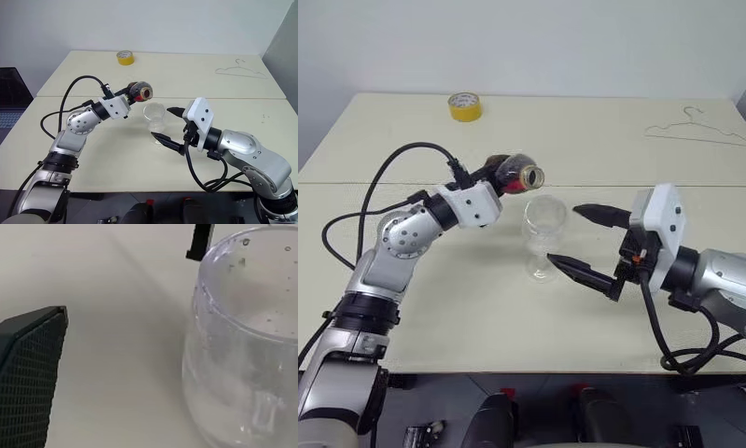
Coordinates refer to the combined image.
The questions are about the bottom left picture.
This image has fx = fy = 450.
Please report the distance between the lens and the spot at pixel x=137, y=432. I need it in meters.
The depth is 0.296 m.

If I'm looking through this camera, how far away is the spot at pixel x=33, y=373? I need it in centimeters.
The camera is 8.3 cm from the spot at pixel x=33, y=373.

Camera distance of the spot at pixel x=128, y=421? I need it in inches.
It's roughly 11.9 in from the lens.

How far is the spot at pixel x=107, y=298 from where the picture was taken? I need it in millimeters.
Around 389 mm.

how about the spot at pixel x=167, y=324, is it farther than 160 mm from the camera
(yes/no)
yes

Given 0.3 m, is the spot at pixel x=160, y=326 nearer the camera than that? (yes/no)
no

